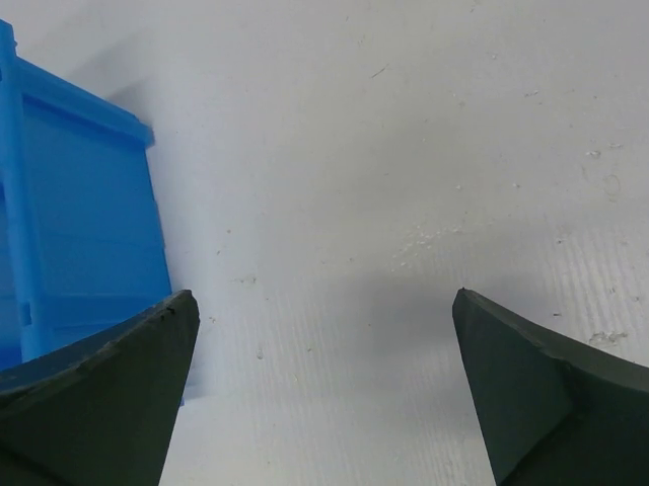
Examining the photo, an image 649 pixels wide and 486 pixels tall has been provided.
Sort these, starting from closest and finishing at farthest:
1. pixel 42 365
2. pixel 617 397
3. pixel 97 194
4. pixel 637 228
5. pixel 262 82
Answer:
pixel 617 397 → pixel 42 365 → pixel 637 228 → pixel 97 194 → pixel 262 82

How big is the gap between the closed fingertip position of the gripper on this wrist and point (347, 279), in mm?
120

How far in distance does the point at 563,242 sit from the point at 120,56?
363 mm

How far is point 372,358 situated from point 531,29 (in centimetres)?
20.7

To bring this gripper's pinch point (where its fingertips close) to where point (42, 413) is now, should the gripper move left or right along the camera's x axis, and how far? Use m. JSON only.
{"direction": "left", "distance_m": 0.046}

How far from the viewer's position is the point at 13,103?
0.242 metres

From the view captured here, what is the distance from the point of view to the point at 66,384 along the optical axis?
76mm

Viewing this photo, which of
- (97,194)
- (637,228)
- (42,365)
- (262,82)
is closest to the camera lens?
(42,365)

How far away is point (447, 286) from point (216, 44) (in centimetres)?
24.3

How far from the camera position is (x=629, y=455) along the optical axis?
0.205 ft

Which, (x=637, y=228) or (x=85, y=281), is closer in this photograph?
(x=637, y=228)

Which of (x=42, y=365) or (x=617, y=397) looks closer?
(x=617, y=397)

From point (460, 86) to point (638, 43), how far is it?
88mm

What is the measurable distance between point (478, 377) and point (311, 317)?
0.523 ft

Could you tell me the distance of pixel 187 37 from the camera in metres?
0.340

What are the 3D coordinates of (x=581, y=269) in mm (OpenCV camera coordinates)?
(131, 14, 219)

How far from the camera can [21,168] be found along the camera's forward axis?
0.233 meters

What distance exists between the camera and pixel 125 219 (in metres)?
0.298

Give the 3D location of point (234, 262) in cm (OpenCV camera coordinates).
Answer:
(-6.2, 1.4, 30.2)

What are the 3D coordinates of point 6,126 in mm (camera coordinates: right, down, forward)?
(-172, -63, 238)

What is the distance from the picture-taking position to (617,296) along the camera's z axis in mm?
212

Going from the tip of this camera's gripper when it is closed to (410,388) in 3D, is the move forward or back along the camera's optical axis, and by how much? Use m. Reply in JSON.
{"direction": "forward", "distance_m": 0.098}

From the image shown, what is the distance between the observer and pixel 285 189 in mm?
292

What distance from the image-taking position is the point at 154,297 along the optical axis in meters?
0.300

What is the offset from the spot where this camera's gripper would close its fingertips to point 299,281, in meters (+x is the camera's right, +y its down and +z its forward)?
(-0.017, 0.006, 0.132)

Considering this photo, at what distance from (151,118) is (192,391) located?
0.689ft

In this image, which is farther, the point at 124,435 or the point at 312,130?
the point at 312,130
